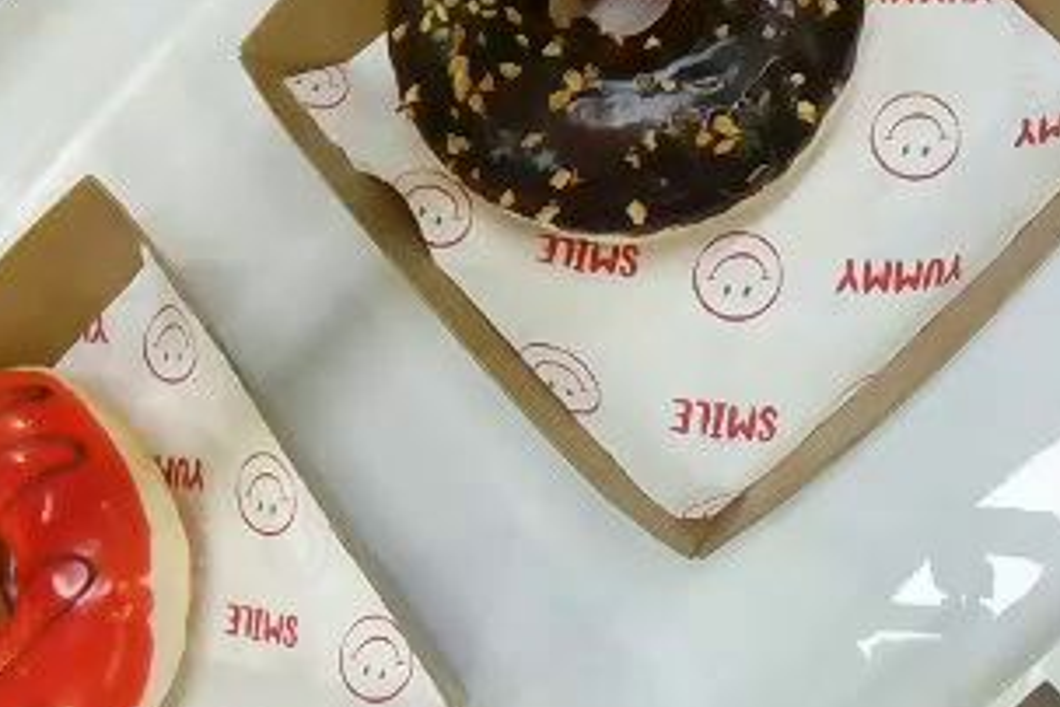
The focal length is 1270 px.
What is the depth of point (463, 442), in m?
0.26
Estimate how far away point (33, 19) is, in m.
0.29
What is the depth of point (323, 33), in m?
0.26
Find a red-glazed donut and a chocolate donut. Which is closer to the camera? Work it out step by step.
Red-glazed donut: pixel (29, 701), depth ~ 24.4 cm
Chocolate donut: pixel (589, 131), depth ~ 22.1 cm
Compare the depths: 22.1 < 24.4
Closer to the camera: chocolate donut
